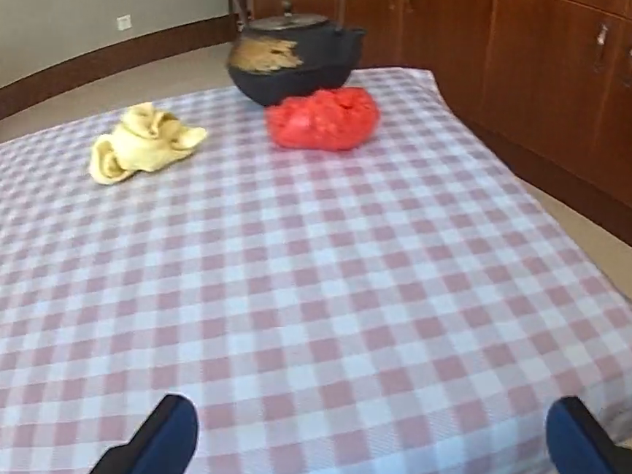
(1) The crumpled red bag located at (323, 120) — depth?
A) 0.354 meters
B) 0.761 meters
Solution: A
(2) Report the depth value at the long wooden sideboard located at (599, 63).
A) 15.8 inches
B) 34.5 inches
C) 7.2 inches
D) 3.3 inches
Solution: B
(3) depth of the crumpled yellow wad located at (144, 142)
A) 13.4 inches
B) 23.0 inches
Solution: A
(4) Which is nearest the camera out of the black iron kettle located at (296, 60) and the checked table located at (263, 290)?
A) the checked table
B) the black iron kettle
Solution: A
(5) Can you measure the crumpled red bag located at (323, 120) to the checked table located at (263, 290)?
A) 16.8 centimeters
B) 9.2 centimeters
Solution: A
